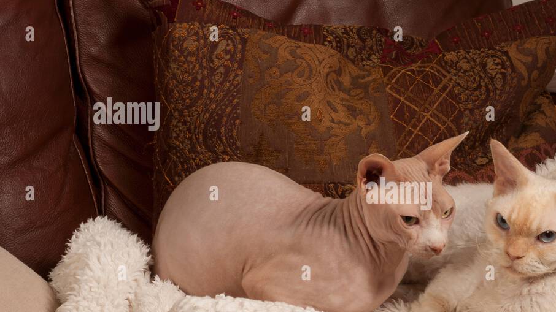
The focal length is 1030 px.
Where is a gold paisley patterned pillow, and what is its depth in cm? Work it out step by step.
Position in the image: (348, 88)
Endpoints: (157, 88), (543, 88)
Apparent span = 543 − 157 = 386 px
Actual span ≈ 42.0 cm
Distance = focal length × actual span / apparent span = 1030 × 42.0 / 386 = 112.1 cm
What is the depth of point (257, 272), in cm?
95.4
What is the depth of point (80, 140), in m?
1.184
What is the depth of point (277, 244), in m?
0.954
